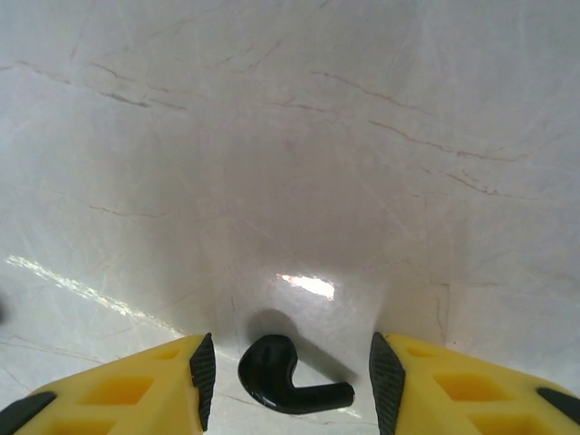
> I need to point straight at the tiny glossy black earbud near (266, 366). How much left/right, how much up/down? Measure in cm. Answer in a sentence.
Move the gripper 0.6 centimeters left and 0.0 centimeters down.
> If I'm looking through this camera, how far away is the tiny glossy black earbud? Measure in cm. Tell me briefly.
8.9 centimeters, roughly.
